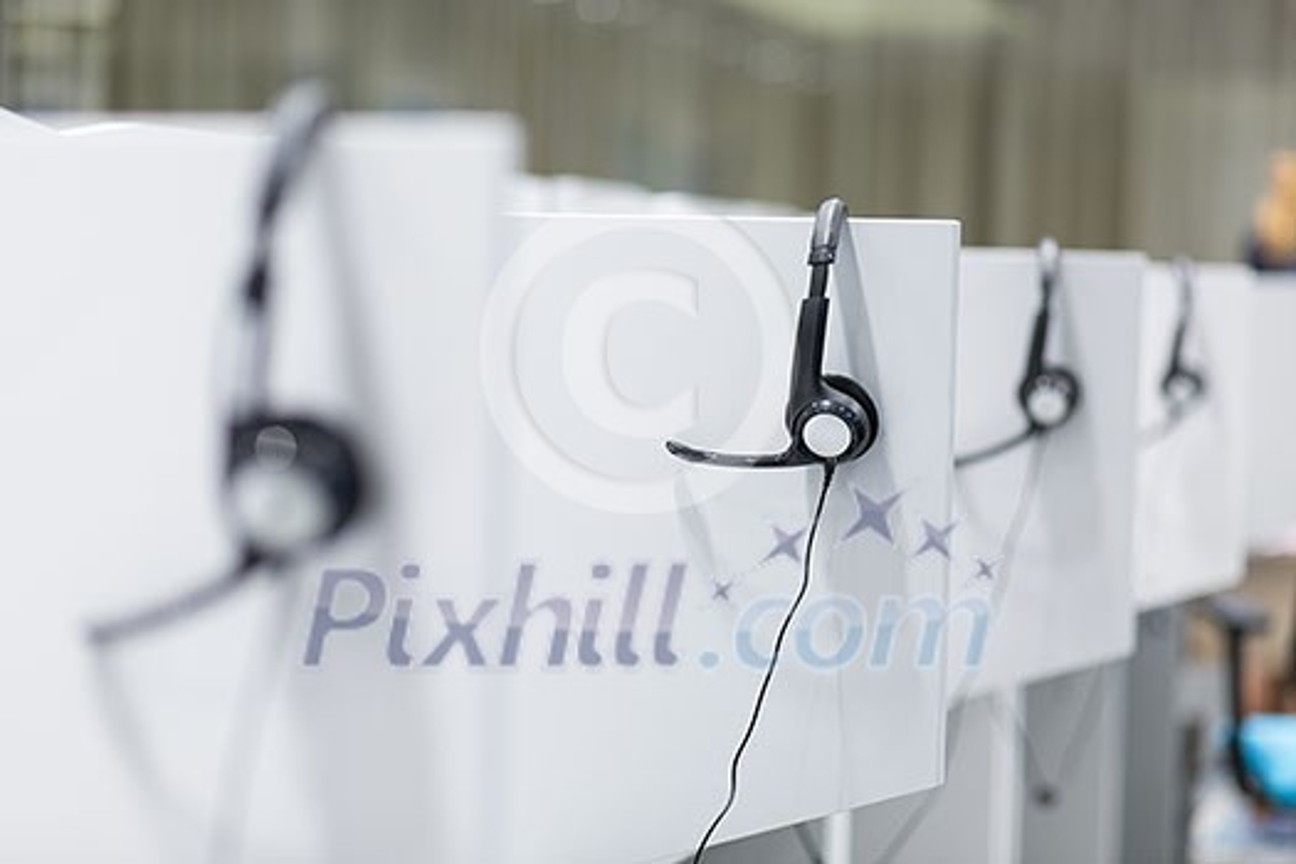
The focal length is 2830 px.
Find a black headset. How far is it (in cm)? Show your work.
Pixel: (262, 440)
Edges: (243, 583), (312, 85)
Span in pixels = sqrt((312 - 243)^2 + (583 - 85)^2) = 503 px
Real span ≈ 19.6 cm
Distance from the camera = focal length * real span / span in pixels = 2830 * 19.6 / 503 = 110.3 cm
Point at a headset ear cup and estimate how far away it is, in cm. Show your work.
Pixel: (292, 477)
Edges: (260, 415), (319, 541)
Span in pixels = sqrt((319 - 260)^2 + (541 - 415)^2) = 139 px
Real span ≈ 5.4 cm
Distance from the camera = focal length * real span / span in pixels = 2830 * 5.4 / 139 = 109.9 cm
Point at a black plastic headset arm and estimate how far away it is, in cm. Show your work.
Pixel: (270, 203)
Edges: (238, 420), (304, 82)
Span in pixels = sqrt((304 - 238)^2 + (420 - 82)^2) = 344 px
Real span ≈ 13.3 cm
Distance from the camera = focal length * real span / span in pixels = 2830 * 13.3 / 344 = 109.4 cm
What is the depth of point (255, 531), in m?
1.116
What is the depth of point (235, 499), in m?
1.114
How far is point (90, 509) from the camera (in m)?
1.139
